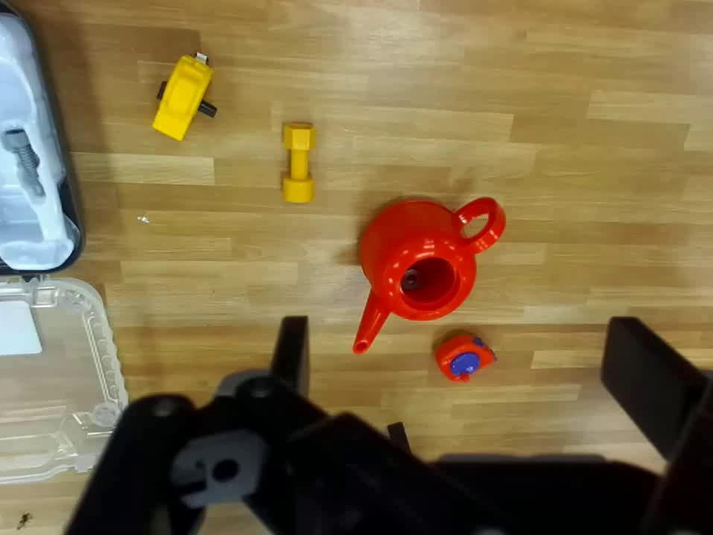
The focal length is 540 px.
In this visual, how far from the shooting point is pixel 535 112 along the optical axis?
511 mm

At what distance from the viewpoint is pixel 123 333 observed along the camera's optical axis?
0.573 meters

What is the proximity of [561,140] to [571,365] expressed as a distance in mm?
289

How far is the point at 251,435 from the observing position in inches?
4.26

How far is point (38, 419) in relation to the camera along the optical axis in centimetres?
60.5

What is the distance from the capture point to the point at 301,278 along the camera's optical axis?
0.568 m

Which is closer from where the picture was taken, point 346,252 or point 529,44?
point 529,44

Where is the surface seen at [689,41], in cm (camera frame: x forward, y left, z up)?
(49.6, -30.2, 20.5)

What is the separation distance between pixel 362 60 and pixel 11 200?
1.048 feet

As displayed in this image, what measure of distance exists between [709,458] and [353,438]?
5.7cm

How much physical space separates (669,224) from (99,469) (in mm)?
631

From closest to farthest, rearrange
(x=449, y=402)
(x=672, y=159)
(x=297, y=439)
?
(x=297, y=439), (x=672, y=159), (x=449, y=402)

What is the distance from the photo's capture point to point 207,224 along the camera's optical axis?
527 mm

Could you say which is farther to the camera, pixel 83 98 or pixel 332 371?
pixel 332 371

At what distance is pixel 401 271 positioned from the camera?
1.586 feet

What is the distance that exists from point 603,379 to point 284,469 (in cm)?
10.4

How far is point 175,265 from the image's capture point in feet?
1.787

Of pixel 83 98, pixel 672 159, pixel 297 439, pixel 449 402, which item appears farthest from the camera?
pixel 449 402

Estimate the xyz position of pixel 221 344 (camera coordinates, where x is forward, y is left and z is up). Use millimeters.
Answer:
(596, 147, -84)

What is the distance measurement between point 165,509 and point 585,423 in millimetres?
733

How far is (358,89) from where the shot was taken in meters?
0.482

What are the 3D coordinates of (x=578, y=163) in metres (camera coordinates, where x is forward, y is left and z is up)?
(0.541, -0.220, 0.103)

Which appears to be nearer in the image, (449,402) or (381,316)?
(381,316)
